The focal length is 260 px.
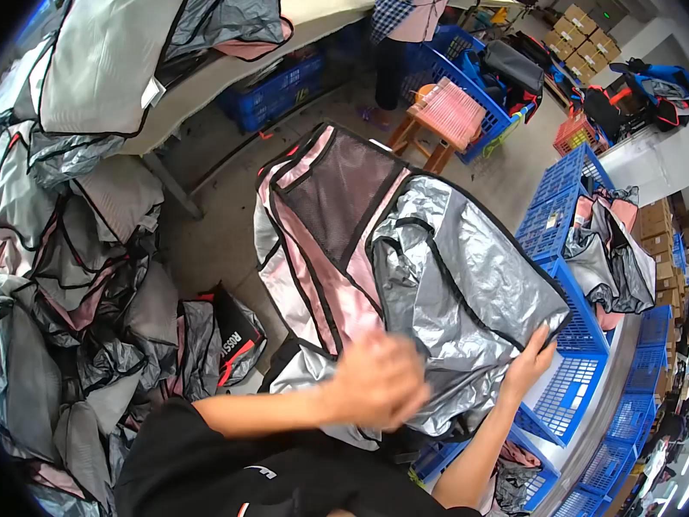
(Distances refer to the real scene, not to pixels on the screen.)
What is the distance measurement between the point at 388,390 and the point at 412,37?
1176 mm

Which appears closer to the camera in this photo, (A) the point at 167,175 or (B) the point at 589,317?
(A) the point at 167,175

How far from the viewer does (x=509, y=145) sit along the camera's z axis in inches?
62.98

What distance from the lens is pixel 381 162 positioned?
0.438m

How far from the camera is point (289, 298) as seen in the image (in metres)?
0.538

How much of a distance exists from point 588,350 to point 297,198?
165.6 cm

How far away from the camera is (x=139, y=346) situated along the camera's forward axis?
0.659 m

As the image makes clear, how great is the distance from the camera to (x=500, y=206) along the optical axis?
1365 millimetres

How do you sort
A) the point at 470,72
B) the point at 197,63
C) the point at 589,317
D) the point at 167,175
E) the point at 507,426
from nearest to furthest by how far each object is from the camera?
the point at 507,426 < the point at 197,63 < the point at 167,175 < the point at 589,317 < the point at 470,72

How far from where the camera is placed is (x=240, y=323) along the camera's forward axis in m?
1.000

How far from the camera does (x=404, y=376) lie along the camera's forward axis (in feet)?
0.903

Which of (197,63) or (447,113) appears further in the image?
(447,113)

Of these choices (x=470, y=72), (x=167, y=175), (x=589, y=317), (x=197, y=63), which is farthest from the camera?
(x=470, y=72)

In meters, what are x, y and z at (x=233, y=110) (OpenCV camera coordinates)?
(-0.566, -0.729, 1.082)

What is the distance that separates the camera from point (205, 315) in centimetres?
96.7

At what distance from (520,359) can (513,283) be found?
0.405 ft

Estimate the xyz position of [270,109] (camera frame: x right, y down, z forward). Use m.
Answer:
(-0.402, -0.782, 1.196)

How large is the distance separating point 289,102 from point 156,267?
105.8cm

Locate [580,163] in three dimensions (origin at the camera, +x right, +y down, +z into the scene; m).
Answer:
(1.401, -0.571, 1.020)

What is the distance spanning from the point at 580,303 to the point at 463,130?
0.954 meters

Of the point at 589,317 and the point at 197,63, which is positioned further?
the point at 589,317

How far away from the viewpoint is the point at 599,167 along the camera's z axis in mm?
1117

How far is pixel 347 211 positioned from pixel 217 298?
81.6 cm
